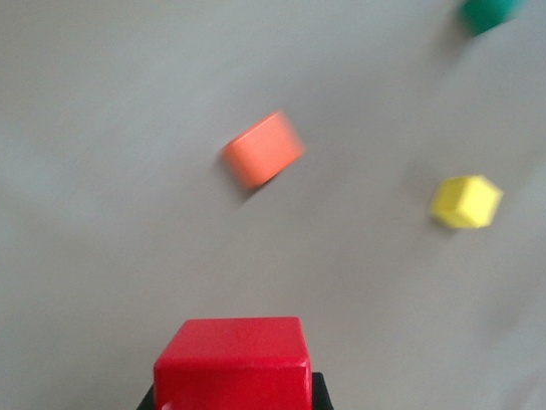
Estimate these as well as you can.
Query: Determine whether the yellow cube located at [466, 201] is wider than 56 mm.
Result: yes
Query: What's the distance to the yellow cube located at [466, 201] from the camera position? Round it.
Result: 47 cm or so.
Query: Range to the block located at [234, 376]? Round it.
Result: 12 cm, roughly.
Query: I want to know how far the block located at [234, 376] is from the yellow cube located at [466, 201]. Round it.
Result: Roughly 44 cm.
